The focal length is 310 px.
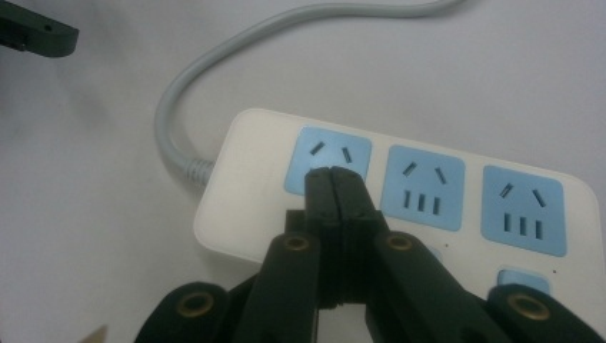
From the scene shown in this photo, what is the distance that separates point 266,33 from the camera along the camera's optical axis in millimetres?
201

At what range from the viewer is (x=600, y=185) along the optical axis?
16.5 cm

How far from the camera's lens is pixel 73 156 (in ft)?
0.565

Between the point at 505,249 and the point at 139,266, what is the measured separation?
163 mm

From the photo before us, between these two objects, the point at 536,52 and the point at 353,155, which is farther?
the point at 536,52

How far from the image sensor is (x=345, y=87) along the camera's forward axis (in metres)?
0.188

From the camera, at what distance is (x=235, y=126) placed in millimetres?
146

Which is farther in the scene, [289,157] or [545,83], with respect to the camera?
[545,83]

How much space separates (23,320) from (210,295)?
14.5 cm

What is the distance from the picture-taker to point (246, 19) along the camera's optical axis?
209 mm

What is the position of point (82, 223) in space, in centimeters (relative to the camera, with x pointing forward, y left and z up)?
(15.8, 11.3, -2.7)

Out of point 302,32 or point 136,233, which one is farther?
point 302,32

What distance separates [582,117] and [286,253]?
20.7cm

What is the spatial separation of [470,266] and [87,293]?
17.1 cm

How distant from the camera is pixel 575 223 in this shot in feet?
0.419

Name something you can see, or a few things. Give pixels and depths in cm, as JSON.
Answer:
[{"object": "white power strip", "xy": [246, 207], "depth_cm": 13.1}]

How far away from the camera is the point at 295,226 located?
0.287 feet

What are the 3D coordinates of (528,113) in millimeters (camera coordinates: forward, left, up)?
(182, -133, 34)
